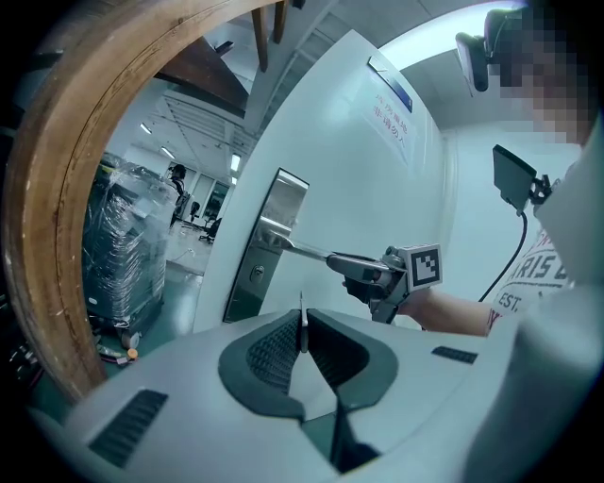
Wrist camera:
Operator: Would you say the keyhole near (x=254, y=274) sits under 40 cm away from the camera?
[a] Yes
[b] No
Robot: [a]
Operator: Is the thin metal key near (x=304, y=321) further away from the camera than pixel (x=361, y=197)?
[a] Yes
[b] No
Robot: [b]
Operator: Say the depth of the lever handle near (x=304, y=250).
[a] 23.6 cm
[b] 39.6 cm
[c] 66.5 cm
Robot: [a]
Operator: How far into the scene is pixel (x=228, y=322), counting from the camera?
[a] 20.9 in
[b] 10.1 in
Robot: [b]
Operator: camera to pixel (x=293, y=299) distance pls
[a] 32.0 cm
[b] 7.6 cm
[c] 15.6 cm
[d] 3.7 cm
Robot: [a]
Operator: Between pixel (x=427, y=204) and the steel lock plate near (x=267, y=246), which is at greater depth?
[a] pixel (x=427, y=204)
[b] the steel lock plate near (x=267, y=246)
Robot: [a]
